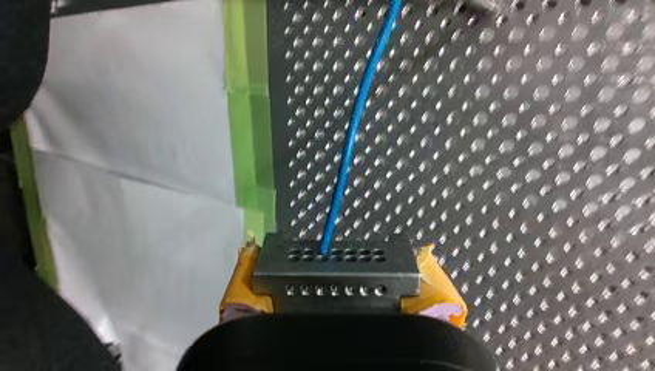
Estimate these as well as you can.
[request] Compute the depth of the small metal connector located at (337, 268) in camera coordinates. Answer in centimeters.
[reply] roughly 11.5 cm
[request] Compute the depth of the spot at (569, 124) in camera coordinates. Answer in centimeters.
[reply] roughly 32.4 cm
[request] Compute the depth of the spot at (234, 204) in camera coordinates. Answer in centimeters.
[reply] roughly 49.5 cm
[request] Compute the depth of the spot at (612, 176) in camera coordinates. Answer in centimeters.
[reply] roughly 31.9 cm
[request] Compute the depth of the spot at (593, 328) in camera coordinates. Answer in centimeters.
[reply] roughly 34.9 cm
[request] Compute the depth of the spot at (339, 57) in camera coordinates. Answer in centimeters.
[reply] roughly 39.6 cm
